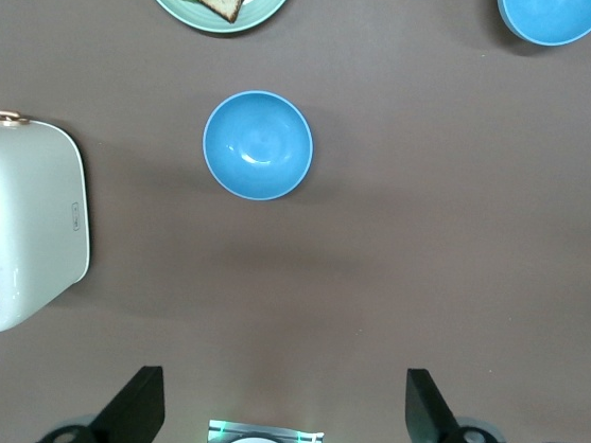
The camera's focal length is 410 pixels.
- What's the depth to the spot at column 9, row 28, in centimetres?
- 52.6 cm
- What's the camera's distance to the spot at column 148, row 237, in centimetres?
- 60.7 cm
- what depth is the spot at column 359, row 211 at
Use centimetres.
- 58.5 cm
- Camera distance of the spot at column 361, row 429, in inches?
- 27.6 in
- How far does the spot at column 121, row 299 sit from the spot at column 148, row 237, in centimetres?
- 11.3 cm
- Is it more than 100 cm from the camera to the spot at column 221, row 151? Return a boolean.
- false
